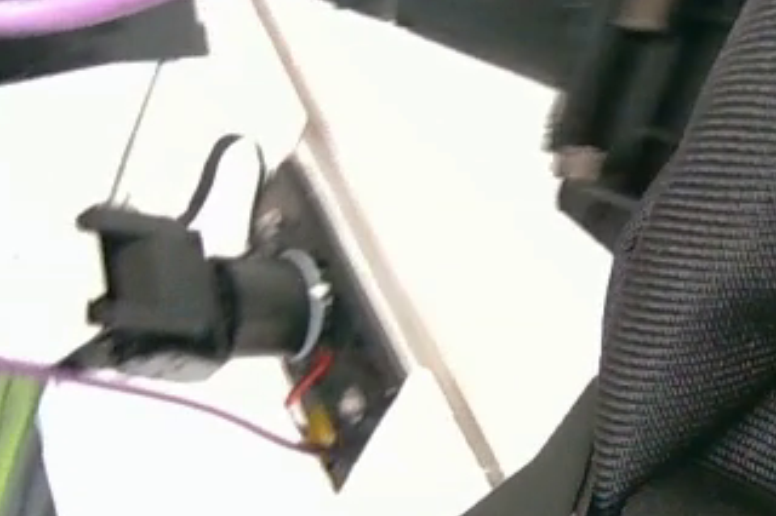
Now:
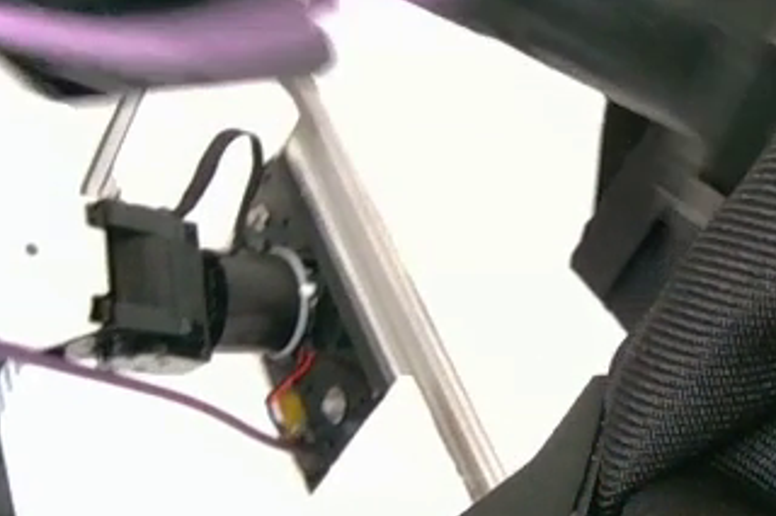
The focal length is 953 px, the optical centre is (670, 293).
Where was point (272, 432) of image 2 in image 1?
[293, 436]
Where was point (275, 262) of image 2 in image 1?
[285, 265]
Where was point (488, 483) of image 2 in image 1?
[501, 476]
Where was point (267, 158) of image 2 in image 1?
[273, 163]
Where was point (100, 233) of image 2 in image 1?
[94, 238]
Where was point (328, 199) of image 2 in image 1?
[336, 198]
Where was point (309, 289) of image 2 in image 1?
[321, 290]
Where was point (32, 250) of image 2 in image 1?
[35, 260]
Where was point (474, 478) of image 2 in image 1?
[493, 469]
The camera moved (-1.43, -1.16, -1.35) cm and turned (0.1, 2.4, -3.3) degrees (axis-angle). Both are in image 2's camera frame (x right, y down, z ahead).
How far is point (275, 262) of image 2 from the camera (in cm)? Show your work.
Same point in image 1: (285, 265)
Lens distortion: small
With the camera's turn undone = (285, 265) rotated by (-0.1, -2.4, 3.3) degrees = (240, 242)
Shift in x = 240 - 275 = -35 px
Pixels from centre = 240 - 670 = -430 px
Depth = (focal length · move right - pixels from centre · move ahead) / shift = (953 · (-1.43) - (-430) · (-1.35)) / (-35) = (-1362.79 - 580.5) / (-35) = -1943.29 / (-35) = 55.5 cm
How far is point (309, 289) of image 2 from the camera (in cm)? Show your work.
Same point in image 1: (321, 290)
Lens distortion: small
With the camera's turn undone = (321, 290) rotated by (-0.1, -2.4, 3.3) degrees = (276, 270)
Shift in x = 276 - 309 = -33 px
Pixels from centre = 276 - 670 = -394 px
Depth = (focal length · move right - pixels from centre · move ahead) / shift = (953 · (-1.43) - (-394) · (-1.35)) / (-33) = (-1362.79 - 531.9) / (-33) = -1894.69 / (-33) = 57.4 cm
